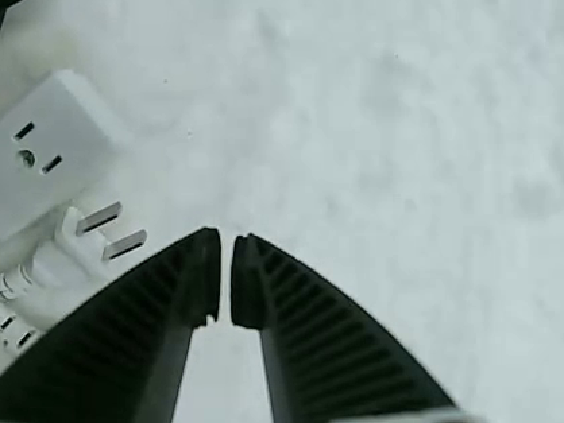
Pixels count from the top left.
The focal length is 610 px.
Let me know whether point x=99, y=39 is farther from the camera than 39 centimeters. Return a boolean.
false
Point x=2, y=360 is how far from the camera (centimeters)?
Close to 19.8 centimeters.
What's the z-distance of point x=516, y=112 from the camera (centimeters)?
Roughly 19.8 centimeters from the viewpoint.
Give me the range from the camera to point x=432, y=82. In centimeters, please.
Roughly 19.5 centimeters from the viewpoint.
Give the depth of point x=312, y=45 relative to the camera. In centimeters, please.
19.1 centimeters or so.
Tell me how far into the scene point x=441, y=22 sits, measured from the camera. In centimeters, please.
The camera is 19.3 centimeters from point x=441, y=22.
